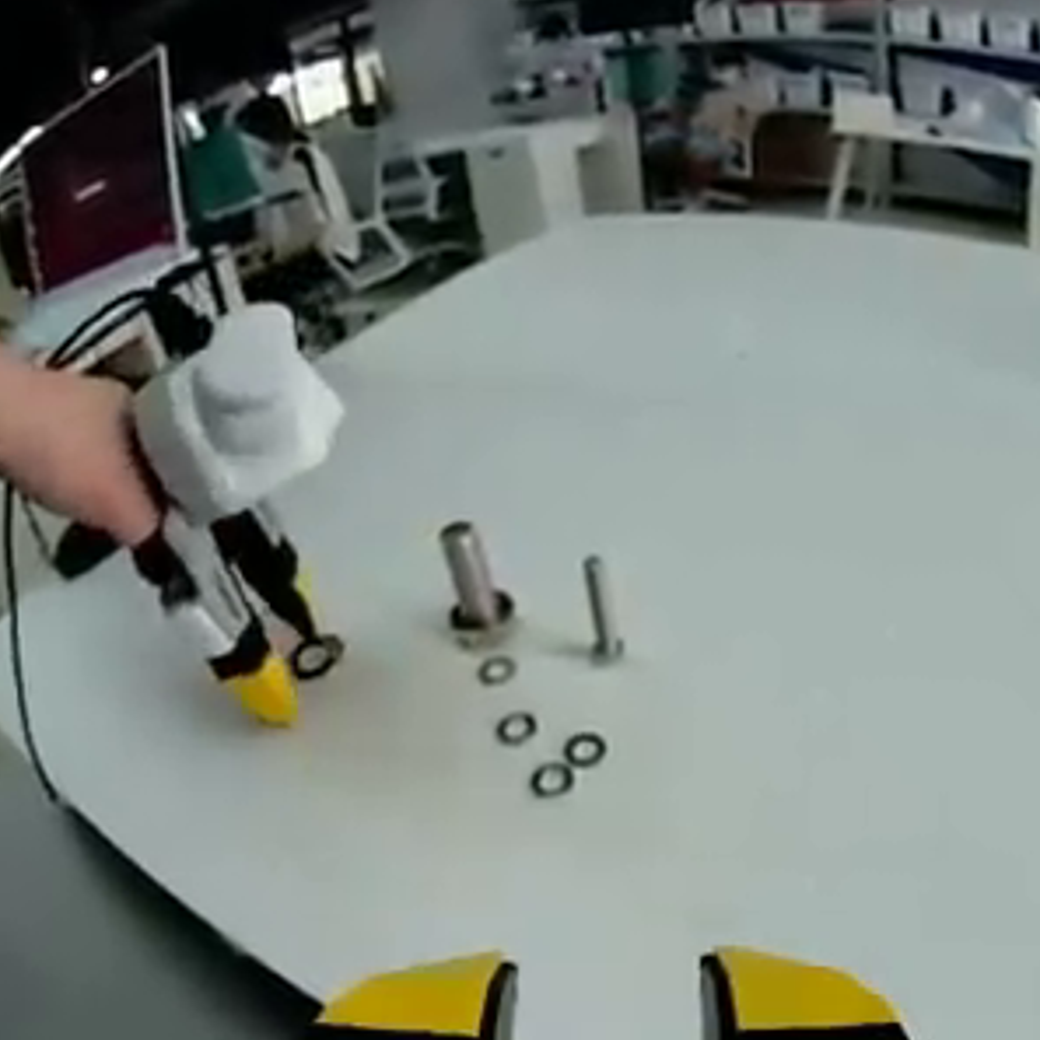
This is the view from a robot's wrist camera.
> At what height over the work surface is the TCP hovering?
132 mm
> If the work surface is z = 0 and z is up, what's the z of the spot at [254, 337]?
194 mm
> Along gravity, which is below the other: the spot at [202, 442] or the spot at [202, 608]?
The spot at [202, 608]
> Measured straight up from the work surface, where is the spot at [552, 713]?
0 mm
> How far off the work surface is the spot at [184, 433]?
171 mm
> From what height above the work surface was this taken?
259 mm
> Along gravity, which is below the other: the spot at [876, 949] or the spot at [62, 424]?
The spot at [876, 949]
